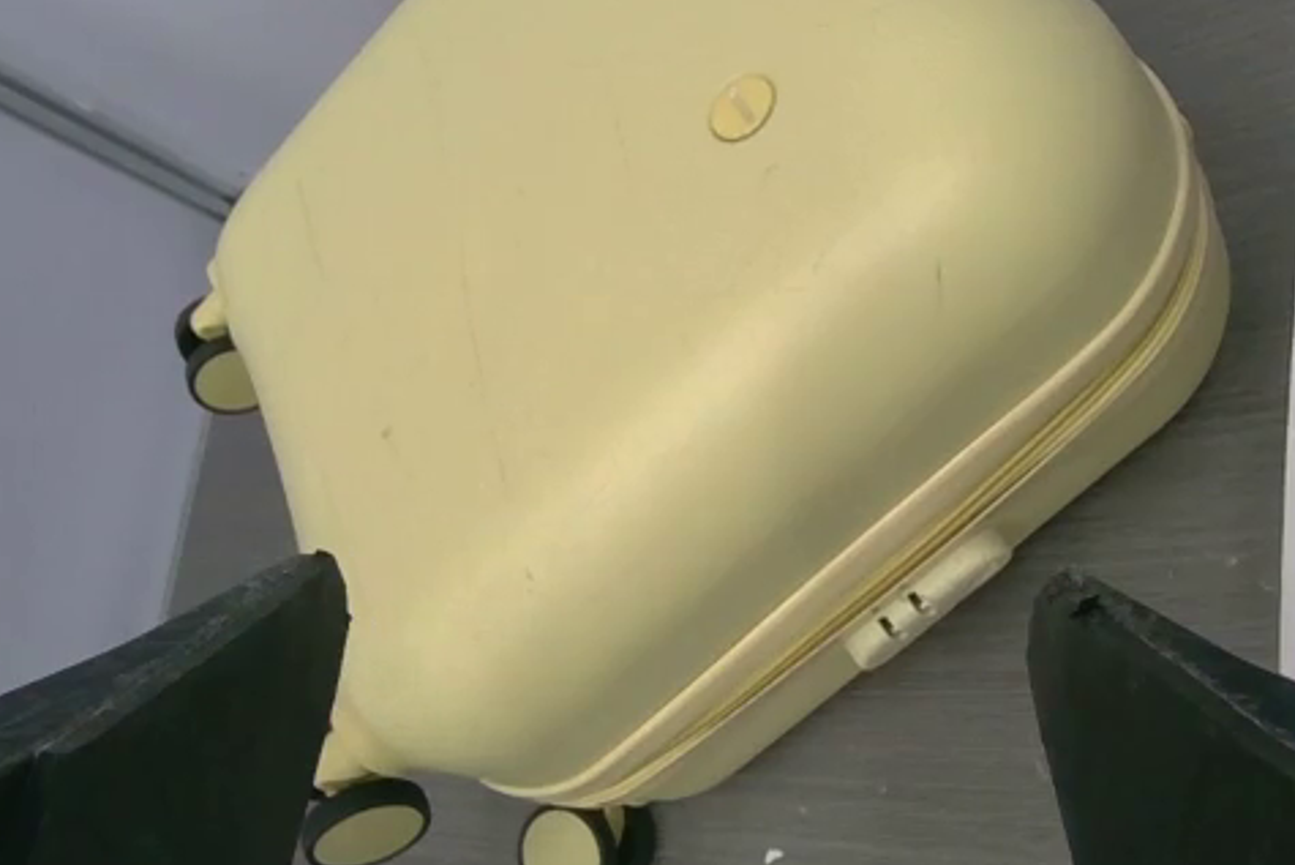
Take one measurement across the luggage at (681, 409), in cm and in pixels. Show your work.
Physical size ≈ 38.1 cm
Endpoints: (362, 53), (897, 650)
Size in pixels = √((897 - 362)² + (650 - 53)²) = 802 px
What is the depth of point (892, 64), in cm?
38.6
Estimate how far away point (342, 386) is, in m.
0.51
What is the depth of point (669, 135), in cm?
43.7
